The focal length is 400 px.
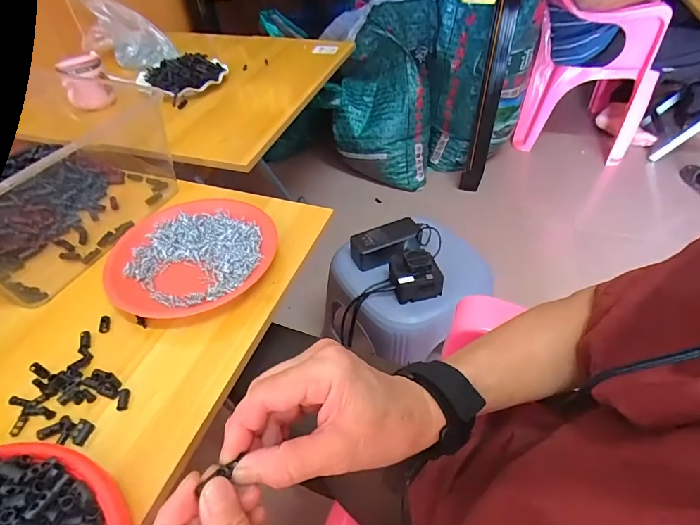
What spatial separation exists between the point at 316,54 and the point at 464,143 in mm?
647

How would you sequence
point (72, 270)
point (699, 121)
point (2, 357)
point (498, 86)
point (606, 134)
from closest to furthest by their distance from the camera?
point (2, 357), point (72, 270), point (498, 86), point (699, 121), point (606, 134)

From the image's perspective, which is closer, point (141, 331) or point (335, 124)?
point (141, 331)

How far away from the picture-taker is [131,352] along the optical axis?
0.41 m

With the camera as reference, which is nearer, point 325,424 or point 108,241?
point 325,424

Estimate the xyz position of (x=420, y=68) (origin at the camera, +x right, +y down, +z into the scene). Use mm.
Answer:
(236, -653, 1341)

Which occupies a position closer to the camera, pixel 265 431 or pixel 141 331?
pixel 265 431

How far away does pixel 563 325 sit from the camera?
1.050 feet

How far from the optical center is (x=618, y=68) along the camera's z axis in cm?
129.8

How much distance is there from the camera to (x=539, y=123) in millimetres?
1512

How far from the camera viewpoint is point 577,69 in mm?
1350

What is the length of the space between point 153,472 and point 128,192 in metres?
0.42

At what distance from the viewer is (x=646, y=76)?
50.90 inches

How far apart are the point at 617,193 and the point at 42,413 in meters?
1.70

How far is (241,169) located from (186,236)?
0.630 ft

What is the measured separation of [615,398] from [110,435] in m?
0.39

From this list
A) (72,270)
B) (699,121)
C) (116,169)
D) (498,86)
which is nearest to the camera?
(72,270)

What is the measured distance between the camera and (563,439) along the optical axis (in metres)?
0.29

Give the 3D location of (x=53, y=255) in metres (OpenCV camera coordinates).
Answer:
(-0.373, -0.009, 0.502)

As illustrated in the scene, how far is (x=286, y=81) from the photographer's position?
1.18 metres

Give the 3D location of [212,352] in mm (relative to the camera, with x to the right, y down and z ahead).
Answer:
(-145, 95, 419)

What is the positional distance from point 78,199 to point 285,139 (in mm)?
953

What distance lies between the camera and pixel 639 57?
1248 millimetres
